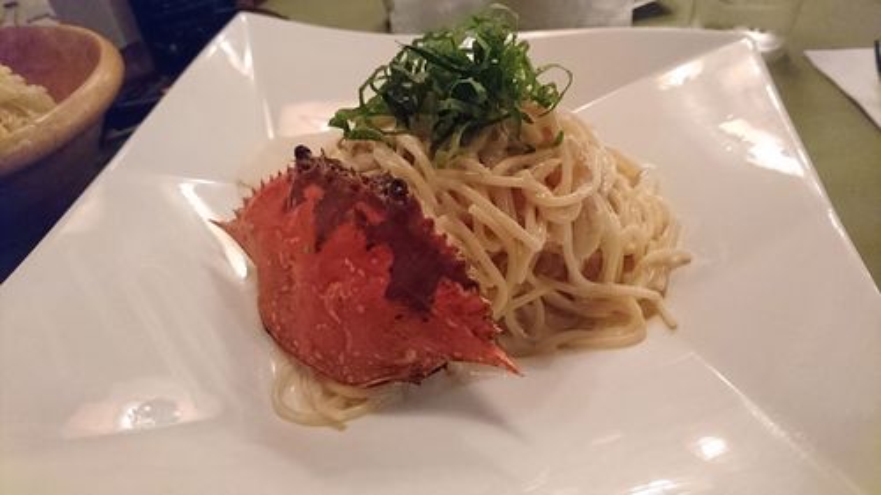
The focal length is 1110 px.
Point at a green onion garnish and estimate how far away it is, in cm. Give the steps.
Pixel: (453, 87)
Edges: (330, 120), (562, 67)
Size in the image = sqrt((562 - 330)**2 + (120 - 67)**2) = 238 px
Actual size ~ 10.0 cm
Distance from the camera = focal length * actual size / size in the image = 1110 * 10.0 / 238 = 46.6 cm
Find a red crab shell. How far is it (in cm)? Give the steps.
Pixel: (360, 277)
Edges: (254, 196), (515, 369)
Size in the image = sqrt((515 - 254)**2 + (369 - 196)**2) = 313 px
Actual size ~ 11.5 cm
Distance from the camera = focal length * actual size / size in the image = 1110 * 11.5 / 313 = 40.8 cm
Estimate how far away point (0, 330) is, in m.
0.402
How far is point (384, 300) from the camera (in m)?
0.397
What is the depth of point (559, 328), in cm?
47.9
